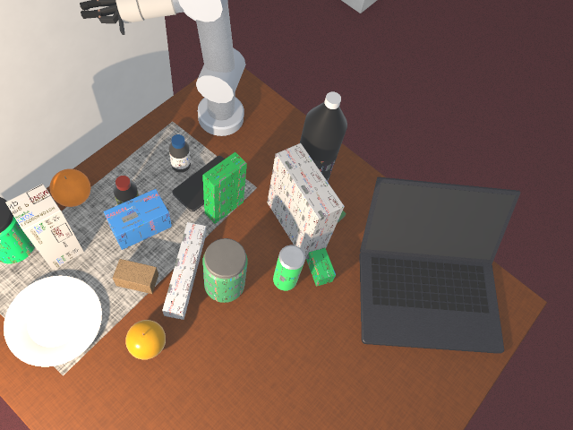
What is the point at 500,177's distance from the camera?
213.8cm

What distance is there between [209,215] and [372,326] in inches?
17.19

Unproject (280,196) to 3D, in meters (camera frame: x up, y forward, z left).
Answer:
(0.040, 1.167, 0.013)

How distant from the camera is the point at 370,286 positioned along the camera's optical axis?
1.190 meters

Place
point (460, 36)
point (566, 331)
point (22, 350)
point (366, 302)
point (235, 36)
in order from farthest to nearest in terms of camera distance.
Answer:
point (460, 36) → point (235, 36) → point (566, 331) → point (366, 302) → point (22, 350)

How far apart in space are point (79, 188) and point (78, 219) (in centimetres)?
7.8

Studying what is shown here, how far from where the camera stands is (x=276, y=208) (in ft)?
4.029

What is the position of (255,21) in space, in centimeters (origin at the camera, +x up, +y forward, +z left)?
(85.3, 237.5, 13.7)

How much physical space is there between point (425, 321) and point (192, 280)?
0.511 m

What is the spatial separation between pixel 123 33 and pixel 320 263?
65.2cm

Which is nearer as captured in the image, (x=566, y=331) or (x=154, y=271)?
(x=154, y=271)

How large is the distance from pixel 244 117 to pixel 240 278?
496 mm

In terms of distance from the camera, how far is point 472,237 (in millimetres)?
1210

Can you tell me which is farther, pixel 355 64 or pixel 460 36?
pixel 460 36

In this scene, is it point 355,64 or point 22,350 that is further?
point 355,64

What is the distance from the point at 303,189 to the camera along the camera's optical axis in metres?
1.054

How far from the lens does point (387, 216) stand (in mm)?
1175

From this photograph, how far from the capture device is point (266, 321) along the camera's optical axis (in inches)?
44.88

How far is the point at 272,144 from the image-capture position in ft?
4.421

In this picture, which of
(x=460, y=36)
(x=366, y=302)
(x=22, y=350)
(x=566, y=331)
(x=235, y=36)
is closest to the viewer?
(x=22, y=350)

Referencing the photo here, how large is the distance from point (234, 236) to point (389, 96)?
1.306 meters

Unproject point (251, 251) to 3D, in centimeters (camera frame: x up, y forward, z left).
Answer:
(-8.2, 120.9, 8.0)

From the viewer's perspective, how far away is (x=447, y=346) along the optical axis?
1147mm
